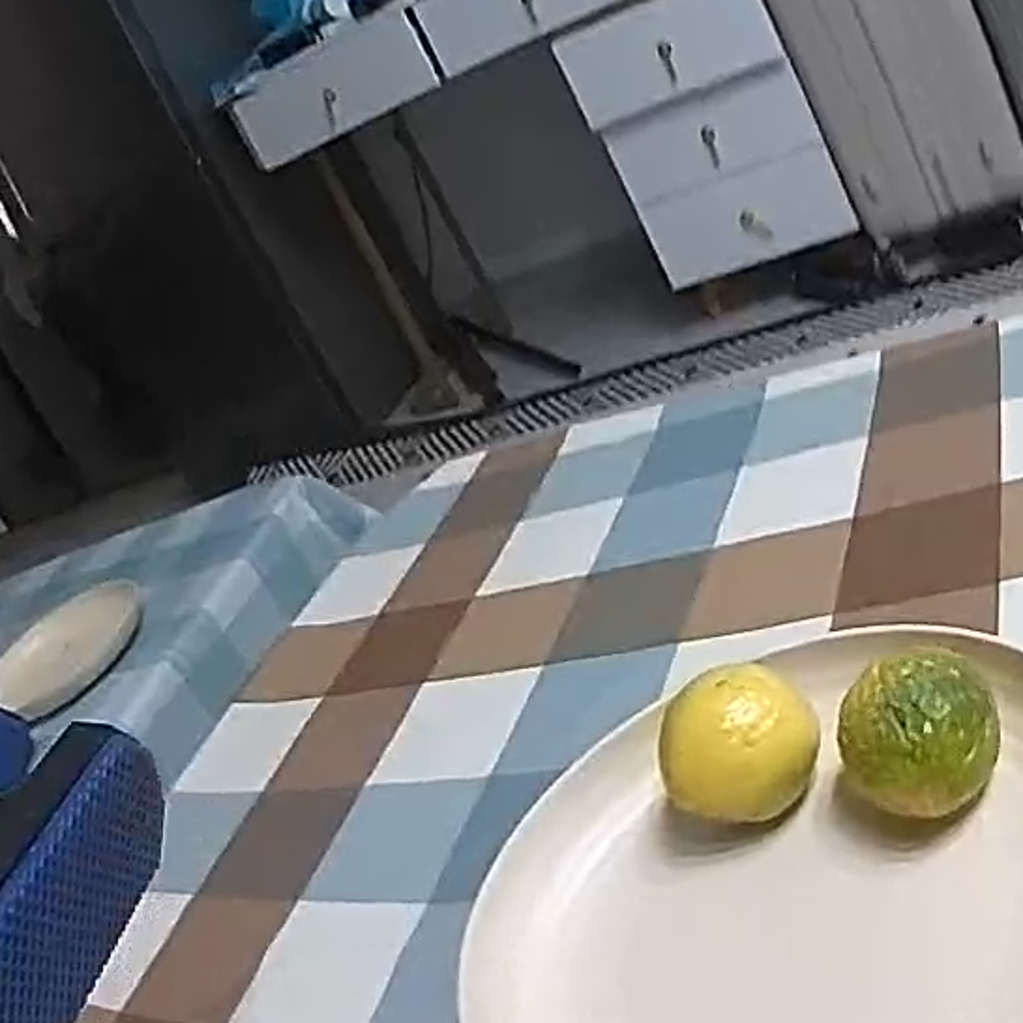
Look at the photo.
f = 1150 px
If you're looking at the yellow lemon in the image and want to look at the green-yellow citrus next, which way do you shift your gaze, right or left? right
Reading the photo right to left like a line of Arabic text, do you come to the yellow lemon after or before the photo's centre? before
